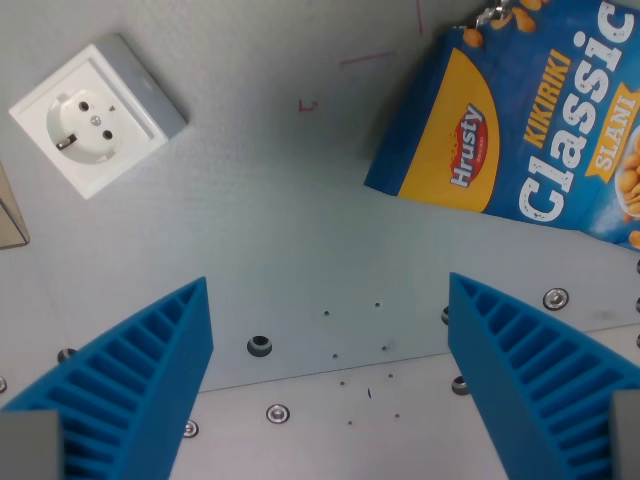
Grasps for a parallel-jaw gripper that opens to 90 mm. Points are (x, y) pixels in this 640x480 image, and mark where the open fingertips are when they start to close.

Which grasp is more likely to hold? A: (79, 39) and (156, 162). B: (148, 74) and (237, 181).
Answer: A

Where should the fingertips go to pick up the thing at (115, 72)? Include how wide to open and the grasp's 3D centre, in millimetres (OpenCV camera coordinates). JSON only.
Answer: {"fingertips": [[68, 45], [163, 159]], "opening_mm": 78, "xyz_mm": [-117, -86, 353]}

